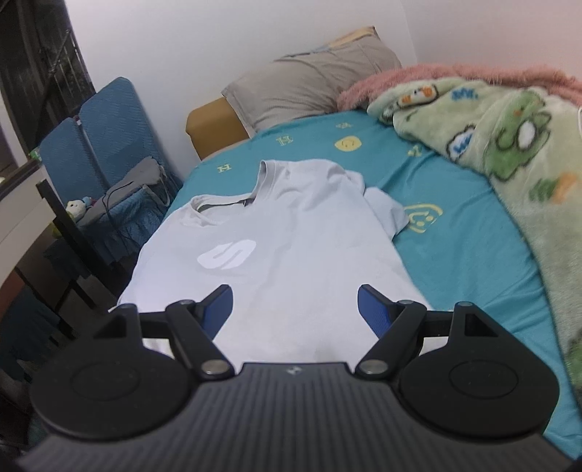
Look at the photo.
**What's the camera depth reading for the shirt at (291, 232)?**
0.390 m.

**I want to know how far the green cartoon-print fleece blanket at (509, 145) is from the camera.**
0.312 m.

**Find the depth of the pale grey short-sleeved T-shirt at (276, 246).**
0.371 m.

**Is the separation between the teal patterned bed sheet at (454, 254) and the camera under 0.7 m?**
Yes.

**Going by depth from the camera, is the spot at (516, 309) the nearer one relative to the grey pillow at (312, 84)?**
Yes.

